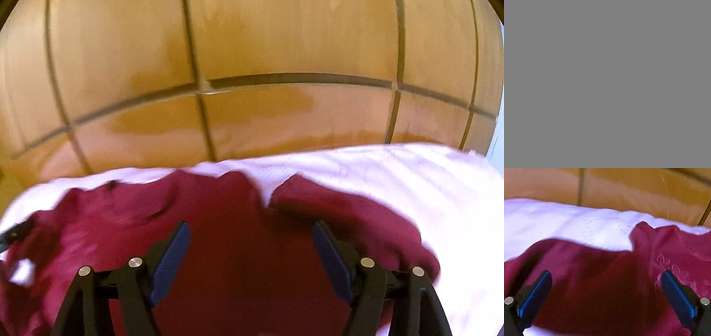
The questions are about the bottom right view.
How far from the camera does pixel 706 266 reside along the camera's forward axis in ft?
0.76

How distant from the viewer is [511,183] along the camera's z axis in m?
0.32

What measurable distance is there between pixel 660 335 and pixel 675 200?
36.2cm

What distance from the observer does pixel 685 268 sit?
0.744 feet

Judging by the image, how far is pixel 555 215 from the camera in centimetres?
29.8

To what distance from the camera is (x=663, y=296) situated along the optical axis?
0.612ft

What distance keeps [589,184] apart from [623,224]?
0.475 ft

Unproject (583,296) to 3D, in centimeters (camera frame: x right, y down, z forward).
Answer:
(-2.9, 5.7, 17.3)

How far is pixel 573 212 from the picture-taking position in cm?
31.4

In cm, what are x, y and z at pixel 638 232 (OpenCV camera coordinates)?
(6.1, -3.9, 27.3)

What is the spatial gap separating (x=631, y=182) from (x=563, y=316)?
0.34m

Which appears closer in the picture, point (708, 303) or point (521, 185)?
point (708, 303)

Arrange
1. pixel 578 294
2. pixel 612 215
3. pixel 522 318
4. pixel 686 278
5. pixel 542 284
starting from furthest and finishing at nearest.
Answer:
pixel 612 215
pixel 686 278
pixel 578 294
pixel 542 284
pixel 522 318

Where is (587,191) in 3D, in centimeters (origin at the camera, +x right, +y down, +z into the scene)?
(-5.5, -16.4, 35.6)

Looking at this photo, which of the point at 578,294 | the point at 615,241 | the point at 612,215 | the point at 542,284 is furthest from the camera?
the point at 612,215

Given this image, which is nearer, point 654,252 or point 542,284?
point 542,284

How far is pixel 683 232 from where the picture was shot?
11.70 inches

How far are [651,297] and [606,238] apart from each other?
5.61 inches

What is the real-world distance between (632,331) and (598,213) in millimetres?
263

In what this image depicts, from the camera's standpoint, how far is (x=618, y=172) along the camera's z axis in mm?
314

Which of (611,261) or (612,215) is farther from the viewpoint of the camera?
(612,215)

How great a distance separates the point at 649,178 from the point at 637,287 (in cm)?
28.1

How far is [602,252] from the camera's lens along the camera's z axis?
235mm
